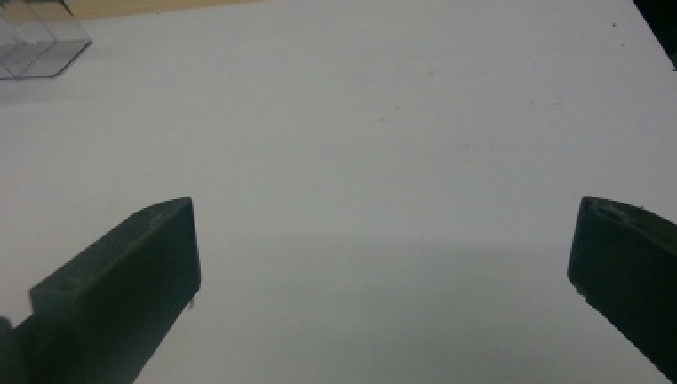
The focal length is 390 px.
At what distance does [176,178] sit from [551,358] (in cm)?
20.6

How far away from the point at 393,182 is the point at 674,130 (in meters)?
0.143

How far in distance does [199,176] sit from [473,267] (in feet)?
0.514

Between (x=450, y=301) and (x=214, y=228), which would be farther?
(x=214, y=228)

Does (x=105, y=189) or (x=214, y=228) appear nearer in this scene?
(x=214, y=228)

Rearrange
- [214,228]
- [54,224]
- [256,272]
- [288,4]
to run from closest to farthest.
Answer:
[256,272]
[214,228]
[54,224]
[288,4]

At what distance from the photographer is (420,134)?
217 millimetres

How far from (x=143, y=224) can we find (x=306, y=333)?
0.336ft

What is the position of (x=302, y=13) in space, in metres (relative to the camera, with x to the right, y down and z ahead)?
(-0.030, -0.153, 0.328)

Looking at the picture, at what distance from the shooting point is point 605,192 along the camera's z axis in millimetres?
174

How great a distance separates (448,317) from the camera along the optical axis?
0.153 m

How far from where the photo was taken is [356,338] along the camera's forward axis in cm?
15.4

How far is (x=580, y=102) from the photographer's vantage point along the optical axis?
0.693ft

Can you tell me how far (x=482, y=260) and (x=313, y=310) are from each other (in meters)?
0.075

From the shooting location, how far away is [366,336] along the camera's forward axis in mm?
154

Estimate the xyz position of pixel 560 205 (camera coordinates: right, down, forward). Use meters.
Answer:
(0.102, 0.006, 0.174)

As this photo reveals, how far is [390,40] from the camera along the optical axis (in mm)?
280

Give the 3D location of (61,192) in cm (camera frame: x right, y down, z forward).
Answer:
(-17.0, 0.1, 23.9)

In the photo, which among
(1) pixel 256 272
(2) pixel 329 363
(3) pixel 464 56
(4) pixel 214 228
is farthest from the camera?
(3) pixel 464 56

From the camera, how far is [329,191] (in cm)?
20.3

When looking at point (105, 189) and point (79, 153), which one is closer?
point (105, 189)

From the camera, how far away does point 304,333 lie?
159mm
